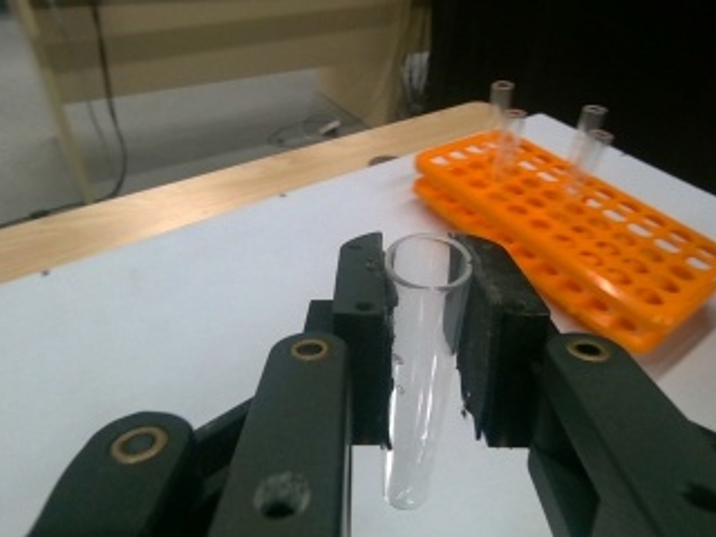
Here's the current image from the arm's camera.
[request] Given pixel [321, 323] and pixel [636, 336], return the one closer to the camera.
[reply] pixel [321, 323]
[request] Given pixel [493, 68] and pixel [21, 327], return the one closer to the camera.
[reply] pixel [21, 327]
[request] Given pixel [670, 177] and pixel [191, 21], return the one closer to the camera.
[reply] pixel [670, 177]
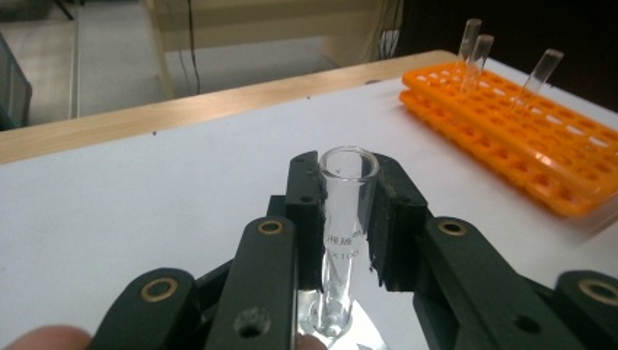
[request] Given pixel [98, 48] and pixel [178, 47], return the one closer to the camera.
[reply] pixel [178, 47]
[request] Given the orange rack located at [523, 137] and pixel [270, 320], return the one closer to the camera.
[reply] pixel [270, 320]
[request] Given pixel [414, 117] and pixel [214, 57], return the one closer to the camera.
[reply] pixel [414, 117]
